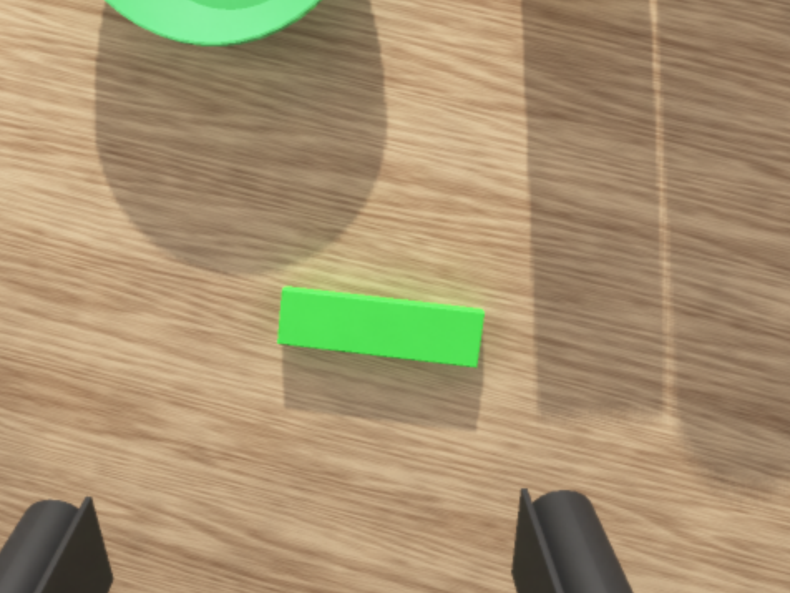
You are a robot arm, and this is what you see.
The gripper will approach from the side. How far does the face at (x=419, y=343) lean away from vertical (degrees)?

90

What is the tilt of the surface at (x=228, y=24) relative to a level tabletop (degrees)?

41

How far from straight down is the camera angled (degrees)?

7

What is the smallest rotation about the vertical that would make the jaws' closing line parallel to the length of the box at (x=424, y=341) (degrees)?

8

